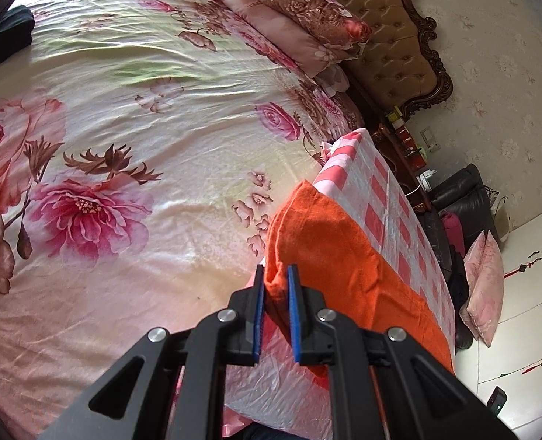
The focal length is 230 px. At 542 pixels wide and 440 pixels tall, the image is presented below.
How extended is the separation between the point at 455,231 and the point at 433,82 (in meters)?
0.93

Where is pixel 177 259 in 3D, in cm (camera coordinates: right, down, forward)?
(-11.1, 4.8, 25.2)

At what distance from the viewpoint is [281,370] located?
14.2 cm

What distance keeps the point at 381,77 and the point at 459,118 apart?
2.070 feet

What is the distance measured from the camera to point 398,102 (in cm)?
113.8

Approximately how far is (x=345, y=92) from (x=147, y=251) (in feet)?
4.68

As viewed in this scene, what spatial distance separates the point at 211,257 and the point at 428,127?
5.300 ft

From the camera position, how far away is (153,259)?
233 mm

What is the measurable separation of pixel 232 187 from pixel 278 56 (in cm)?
74.2

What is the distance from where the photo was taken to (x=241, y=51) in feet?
1.87

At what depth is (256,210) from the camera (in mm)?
369

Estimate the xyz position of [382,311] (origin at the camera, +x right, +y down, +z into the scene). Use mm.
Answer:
(140, 116, 245)

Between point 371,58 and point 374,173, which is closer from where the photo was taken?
point 374,173

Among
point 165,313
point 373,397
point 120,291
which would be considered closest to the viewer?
point 373,397

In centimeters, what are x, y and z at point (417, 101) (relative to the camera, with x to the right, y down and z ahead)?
(92.2, -75.1, 108.0)

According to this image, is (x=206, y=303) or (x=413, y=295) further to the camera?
(x=413, y=295)

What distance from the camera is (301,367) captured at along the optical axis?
152 mm

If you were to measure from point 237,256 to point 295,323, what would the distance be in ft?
0.80

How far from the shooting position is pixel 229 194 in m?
0.34

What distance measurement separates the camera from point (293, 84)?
0.70 m

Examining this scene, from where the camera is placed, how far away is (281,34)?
742 mm

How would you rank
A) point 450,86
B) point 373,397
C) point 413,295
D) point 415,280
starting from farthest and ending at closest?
point 450,86
point 415,280
point 413,295
point 373,397

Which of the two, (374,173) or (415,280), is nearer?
(415,280)
